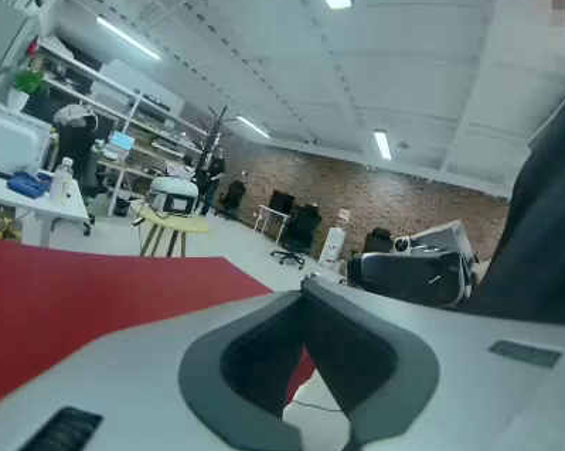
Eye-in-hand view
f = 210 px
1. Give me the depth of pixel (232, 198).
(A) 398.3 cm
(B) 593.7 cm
(B)
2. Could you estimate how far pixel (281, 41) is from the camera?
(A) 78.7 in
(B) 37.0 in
(A)
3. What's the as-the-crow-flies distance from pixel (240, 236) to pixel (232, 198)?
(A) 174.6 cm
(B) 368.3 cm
(A)
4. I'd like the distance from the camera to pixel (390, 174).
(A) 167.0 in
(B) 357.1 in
(A)
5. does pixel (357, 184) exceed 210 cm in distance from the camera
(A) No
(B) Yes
(B)
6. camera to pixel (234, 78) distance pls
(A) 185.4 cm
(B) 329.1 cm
(B)
